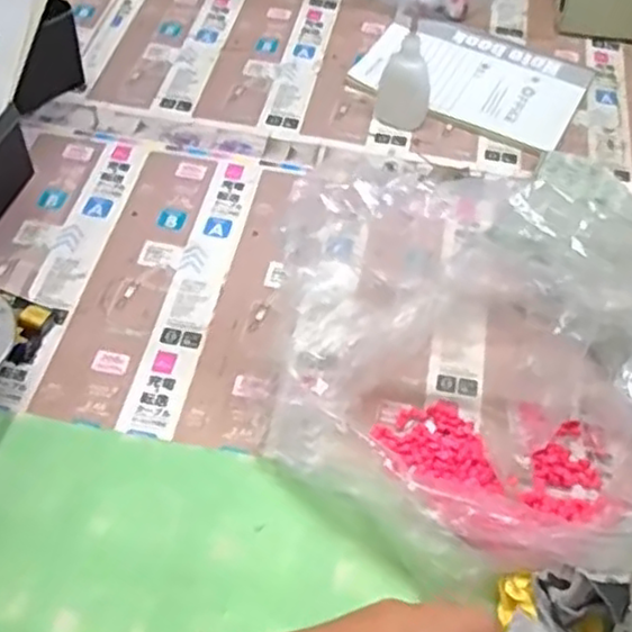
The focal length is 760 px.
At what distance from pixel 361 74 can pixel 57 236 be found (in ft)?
1.024

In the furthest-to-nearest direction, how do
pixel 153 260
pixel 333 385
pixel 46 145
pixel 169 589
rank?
pixel 46 145 → pixel 153 260 → pixel 333 385 → pixel 169 589

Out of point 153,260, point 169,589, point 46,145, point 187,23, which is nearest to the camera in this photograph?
point 169,589

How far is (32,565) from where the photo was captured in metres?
0.425

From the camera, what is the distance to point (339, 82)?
0.700 meters

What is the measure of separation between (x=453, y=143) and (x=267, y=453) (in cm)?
34.3

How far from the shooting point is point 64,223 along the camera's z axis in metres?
0.592

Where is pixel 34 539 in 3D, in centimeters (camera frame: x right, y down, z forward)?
(-15.9, 12.6, 43.1)

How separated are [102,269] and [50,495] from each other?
0.180 metres

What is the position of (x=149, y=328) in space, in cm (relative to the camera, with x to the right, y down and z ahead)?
(-11.6, 0.9, 53.0)

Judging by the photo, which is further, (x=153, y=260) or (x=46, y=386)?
(x=153, y=260)

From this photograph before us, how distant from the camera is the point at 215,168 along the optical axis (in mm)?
628

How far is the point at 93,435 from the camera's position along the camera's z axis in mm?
475

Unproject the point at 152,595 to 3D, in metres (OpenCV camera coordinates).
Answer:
(-0.090, 0.154, 0.418)

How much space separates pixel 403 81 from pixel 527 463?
340 millimetres

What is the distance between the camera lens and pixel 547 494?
1.485ft

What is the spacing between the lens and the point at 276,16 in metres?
0.763

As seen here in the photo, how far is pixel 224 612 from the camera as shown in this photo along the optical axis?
1.359 feet

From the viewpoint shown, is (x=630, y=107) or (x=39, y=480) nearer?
(x=39, y=480)

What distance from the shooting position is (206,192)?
612mm

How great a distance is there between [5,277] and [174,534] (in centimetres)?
24.3

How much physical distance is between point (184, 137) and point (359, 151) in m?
0.150

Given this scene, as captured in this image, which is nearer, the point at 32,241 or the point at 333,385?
the point at 333,385
